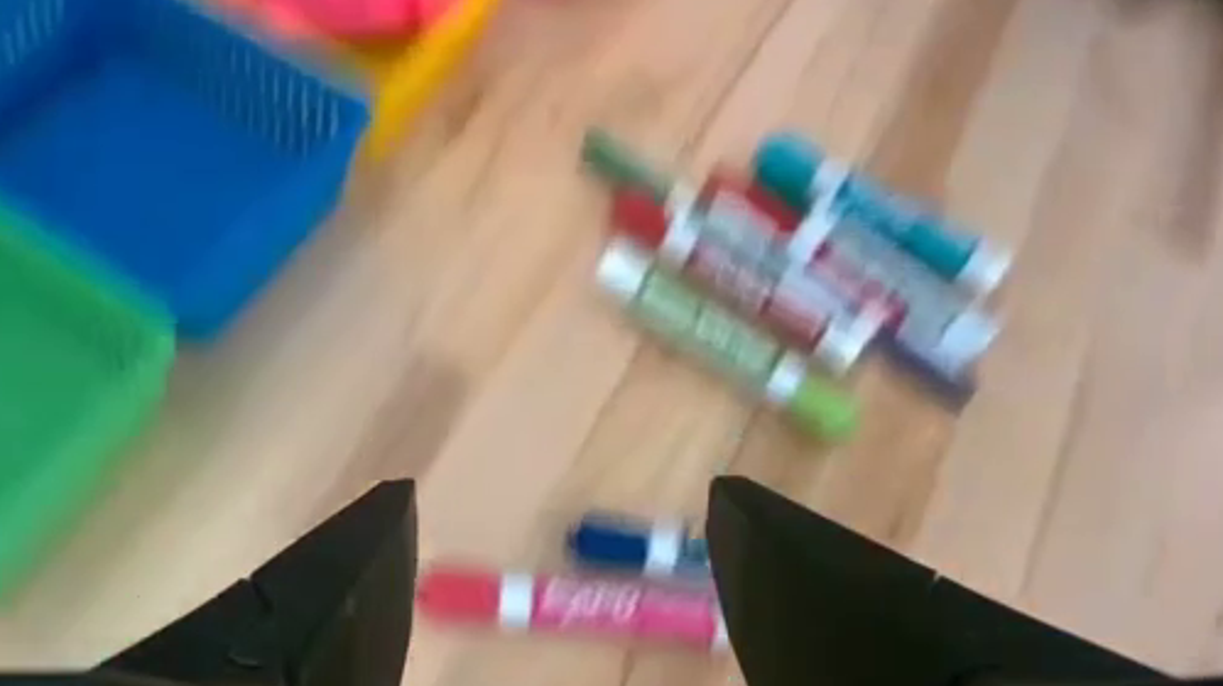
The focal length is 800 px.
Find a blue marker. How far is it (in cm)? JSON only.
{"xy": [800, 175], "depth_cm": 36.0}
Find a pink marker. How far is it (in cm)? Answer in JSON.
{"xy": [599, 606], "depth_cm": 26.7}
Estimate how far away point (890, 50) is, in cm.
42.4
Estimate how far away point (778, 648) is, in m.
0.087
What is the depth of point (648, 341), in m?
0.332
